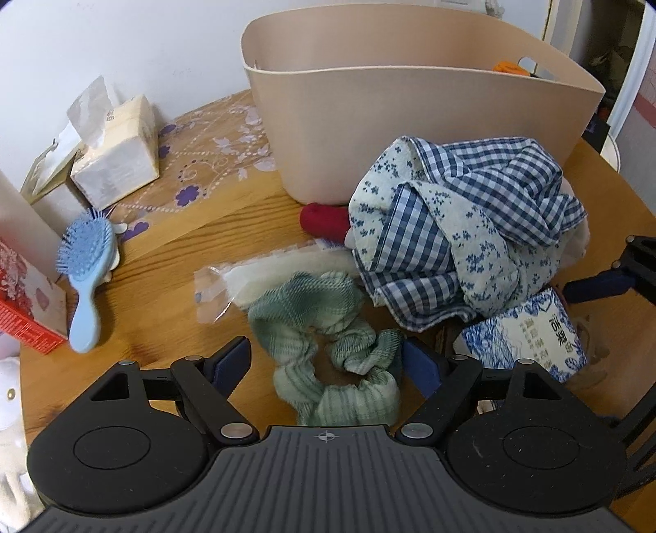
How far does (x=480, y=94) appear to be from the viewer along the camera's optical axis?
131mm

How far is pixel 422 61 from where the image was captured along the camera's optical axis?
10.91 inches

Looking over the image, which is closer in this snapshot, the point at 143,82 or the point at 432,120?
the point at 432,120

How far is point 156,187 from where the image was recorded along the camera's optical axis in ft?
0.81

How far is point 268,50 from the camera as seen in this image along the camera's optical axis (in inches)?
9.02

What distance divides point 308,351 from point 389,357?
0.124ft

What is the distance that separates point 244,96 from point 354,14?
0.17 meters

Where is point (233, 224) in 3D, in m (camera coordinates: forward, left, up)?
(0.218, 0.077, 0.036)

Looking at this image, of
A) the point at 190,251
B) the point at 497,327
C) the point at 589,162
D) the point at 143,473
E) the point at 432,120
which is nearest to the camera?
the point at 143,473

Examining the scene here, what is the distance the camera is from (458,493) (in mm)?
41

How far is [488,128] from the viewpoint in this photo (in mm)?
154

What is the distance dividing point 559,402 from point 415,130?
144mm

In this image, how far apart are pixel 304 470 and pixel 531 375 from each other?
7.5 centimetres

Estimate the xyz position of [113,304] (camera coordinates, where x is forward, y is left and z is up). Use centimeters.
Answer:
(18.7, 16.9, -2.4)

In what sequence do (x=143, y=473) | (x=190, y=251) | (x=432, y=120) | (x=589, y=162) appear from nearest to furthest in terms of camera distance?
(x=143, y=473), (x=432, y=120), (x=190, y=251), (x=589, y=162)

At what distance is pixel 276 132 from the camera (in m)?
0.16

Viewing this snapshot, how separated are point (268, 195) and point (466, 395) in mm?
203

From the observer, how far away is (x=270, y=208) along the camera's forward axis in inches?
8.83

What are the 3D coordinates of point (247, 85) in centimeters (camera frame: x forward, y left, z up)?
(33.2, 11.5, 24.2)

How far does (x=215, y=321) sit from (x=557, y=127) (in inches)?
10.61

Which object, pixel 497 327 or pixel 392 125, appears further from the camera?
pixel 392 125

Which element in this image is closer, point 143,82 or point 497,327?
point 497,327

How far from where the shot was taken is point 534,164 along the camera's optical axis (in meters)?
0.13
